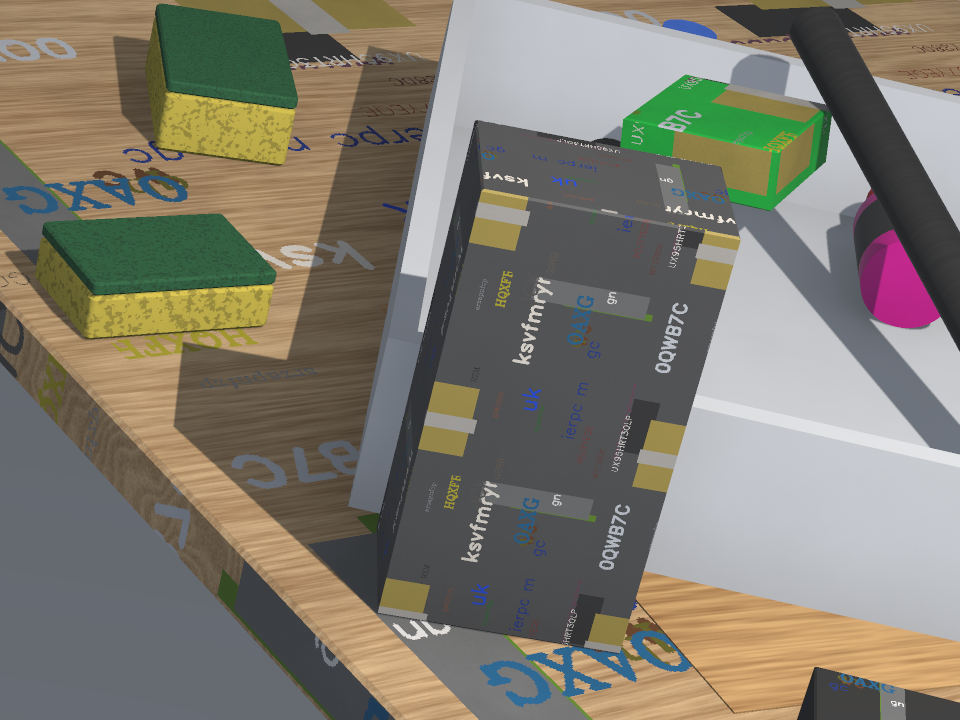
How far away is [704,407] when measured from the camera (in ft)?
3.62

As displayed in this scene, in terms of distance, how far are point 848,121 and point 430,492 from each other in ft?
1.26

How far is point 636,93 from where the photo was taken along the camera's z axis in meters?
1.46

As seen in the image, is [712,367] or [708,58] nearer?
[712,367]

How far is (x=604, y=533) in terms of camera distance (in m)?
1.05

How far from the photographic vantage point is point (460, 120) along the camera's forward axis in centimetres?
147.5

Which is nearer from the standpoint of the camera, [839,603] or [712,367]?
[839,603]

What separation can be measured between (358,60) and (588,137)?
0.453ft

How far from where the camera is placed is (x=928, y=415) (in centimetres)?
130.5

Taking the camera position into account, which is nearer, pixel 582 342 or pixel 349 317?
pixel 582 342

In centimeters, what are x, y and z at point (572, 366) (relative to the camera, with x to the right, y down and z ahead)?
(3.2, 0.2, 102.2)

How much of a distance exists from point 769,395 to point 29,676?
1211 mm

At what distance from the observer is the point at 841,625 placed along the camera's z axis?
3.715ft

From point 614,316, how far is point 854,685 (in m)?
0.15

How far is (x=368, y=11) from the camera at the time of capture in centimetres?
159.6

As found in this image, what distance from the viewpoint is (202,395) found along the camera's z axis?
46.51 inches

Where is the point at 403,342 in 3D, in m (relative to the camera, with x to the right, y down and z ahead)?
(-0.029, -0.007, 1.097)
